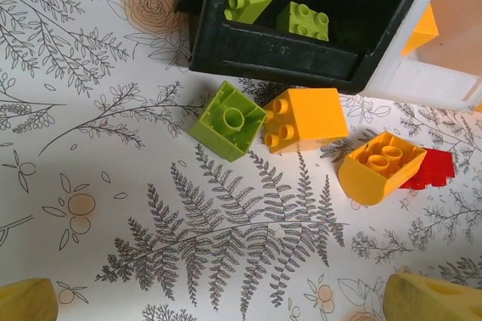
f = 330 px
If a flashlight at the rounded orange-yellow plastic brick @ [380, 166] were aimed straight at the square orange-yellow plastic brick @ [305, 119], which way across the photo would its beam point, left or right?
left
Once the picture is rotated 180 degrees, which would have the smaller top-origin y pixel value, the lime green plastic brick @ [227, 121] or the small red plastic brick @ [431, 171]?
the small red plastic brick
With the camera's leftward direction counted as positive, is the sideways correction the gripper needs to line up with the square orange-yellow plastic brick @ [305, 119] positive or negative?
negative
For an arm entering from the right edge of the camera's view, which of the lime green plastic brick @ [227, 121] or the rounded orange-yellow plastic brick @ [380, 166] is first in line?
the rounded orange-yellow plastic brick
